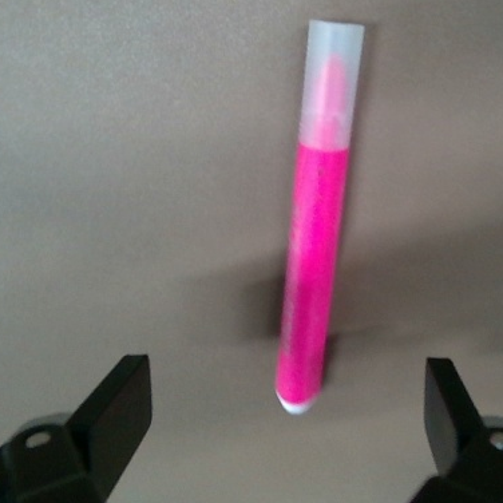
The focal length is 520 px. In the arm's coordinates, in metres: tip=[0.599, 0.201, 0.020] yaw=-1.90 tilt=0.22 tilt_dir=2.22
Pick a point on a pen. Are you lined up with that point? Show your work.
Pen: pixel (312, 253)
Going straight down, the gripper lands at: (299, 352)
Gap right in the picture ≈ 0.004 m
Gap up in the picture ≈ 0.036 m
Picture right, in the arm's axes = (cos(yaw), sin(yaw)) = (cos(-1.90), sin(-1.90)) = (-0.323, -0.946)
Picture up, in the arm's axes = (-sin(yaw), cos(yaw)) = (0.946, -0.323)
Move = gap right × picture right + gap up × picture up = 0.004 × (-0.323, -0.946) + 0.036 × (0.946, -0.323) = (0.033, -0.015) m
Goal = tip + move = (0.599, 0.201) + (0.033, -0.015) = (0.632, 0.186) m
Length of the move = √(0.033² + (-0.015)²) = 0.036 m
Lined up (within 0.02 m)? 0.036 ≥ 0.02, so no
